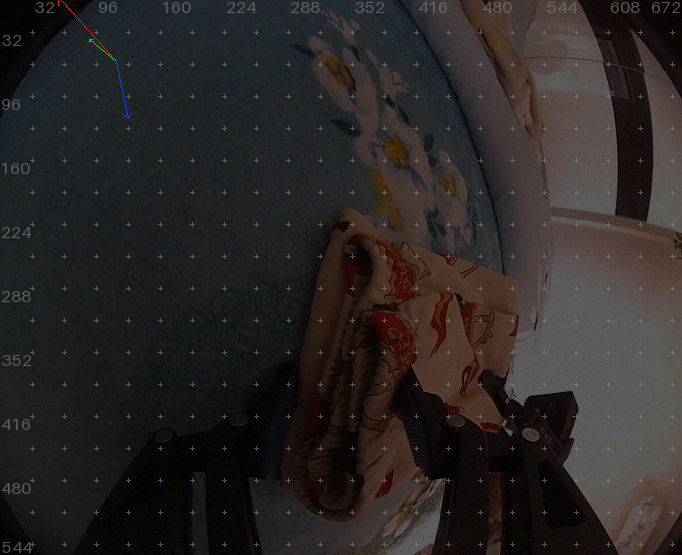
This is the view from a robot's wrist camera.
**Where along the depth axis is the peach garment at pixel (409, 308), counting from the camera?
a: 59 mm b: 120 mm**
b

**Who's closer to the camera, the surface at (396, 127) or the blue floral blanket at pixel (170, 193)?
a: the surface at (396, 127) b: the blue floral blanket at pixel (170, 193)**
b

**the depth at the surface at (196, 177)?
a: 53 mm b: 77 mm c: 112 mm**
b

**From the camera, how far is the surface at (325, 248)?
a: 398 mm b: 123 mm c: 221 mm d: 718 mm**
b

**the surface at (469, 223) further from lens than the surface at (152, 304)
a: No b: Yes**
b

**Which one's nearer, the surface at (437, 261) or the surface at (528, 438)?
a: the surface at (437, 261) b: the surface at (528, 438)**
b

